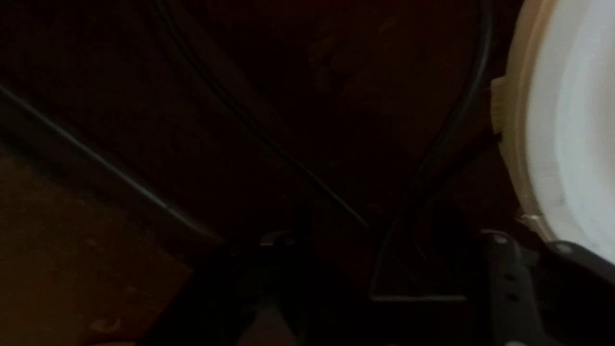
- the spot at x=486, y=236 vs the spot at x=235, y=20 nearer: the spot at x=486, y=236
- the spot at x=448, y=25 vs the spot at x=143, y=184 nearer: the spot at x=143, y=184
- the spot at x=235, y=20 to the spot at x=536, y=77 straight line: 14.9 cm
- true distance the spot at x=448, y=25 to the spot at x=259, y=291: 16.5 cm
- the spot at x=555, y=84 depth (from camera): 11.9 cm
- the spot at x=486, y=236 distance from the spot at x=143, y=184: 12.2 cm
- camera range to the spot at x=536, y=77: 11.9 cm
